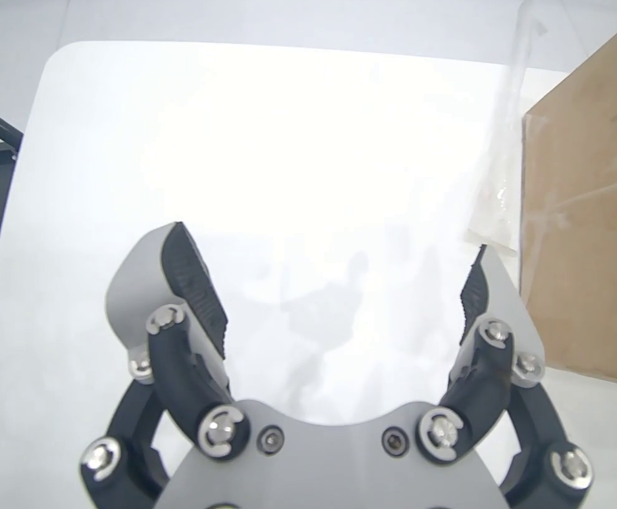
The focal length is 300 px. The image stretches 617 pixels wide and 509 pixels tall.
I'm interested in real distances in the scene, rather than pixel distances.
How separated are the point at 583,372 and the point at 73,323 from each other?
35.4cm

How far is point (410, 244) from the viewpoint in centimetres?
25.0

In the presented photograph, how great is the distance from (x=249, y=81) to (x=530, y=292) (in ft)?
1.009

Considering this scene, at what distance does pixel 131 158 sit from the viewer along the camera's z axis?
9.82 inches

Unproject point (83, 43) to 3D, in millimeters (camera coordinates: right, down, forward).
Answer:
(-214, -198, 265)

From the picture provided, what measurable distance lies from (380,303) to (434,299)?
1.82 inches

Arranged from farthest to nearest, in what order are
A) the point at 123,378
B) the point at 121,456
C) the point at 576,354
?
1. the point at 123,378
2. the point at 576,354
3. the point at 121,456

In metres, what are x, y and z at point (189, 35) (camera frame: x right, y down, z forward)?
(-0.388, -0.708, 0.911)

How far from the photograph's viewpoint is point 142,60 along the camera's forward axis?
0.866 ft

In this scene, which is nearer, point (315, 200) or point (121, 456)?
point (121, 456)

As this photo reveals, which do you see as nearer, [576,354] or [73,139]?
[576,354]

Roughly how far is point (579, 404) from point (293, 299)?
0.257 metres

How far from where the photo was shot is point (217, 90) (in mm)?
263

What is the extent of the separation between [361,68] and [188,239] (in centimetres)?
25.8

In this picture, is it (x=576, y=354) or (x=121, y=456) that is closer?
(x=121, y=456)

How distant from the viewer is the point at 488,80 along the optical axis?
276mm

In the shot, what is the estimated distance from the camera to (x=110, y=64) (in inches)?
10.35

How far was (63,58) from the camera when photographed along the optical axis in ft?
0.860

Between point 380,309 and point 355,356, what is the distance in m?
0.042

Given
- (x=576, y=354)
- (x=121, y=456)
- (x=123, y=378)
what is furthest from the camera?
(x=123, y=378)

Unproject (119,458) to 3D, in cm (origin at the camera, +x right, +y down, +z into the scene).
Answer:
(-4.3, 4.7, 7.1)

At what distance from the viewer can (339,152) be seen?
259 mm

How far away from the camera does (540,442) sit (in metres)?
0.067
